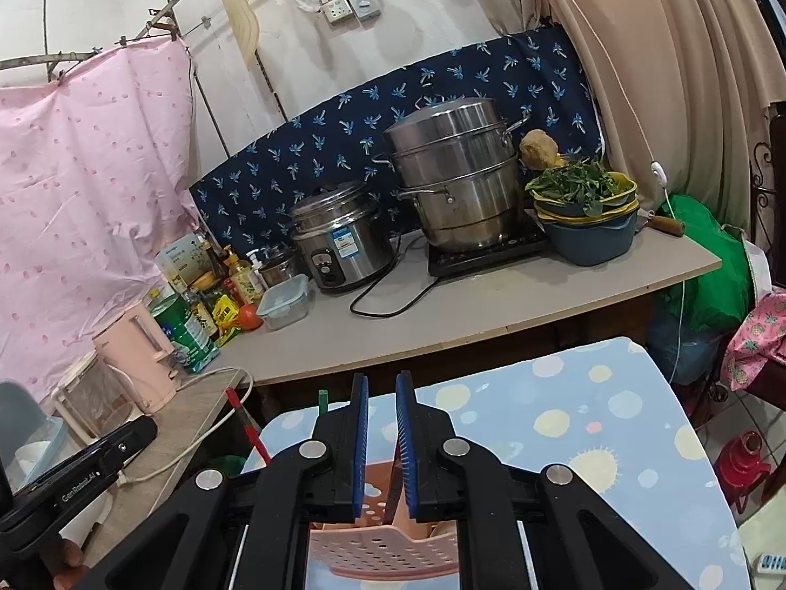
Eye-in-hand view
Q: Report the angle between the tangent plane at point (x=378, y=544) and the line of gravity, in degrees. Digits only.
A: 5
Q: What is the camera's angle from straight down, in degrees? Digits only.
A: 61
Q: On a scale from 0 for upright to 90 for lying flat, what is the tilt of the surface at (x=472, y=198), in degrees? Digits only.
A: 0
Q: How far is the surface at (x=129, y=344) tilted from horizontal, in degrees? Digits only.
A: 88
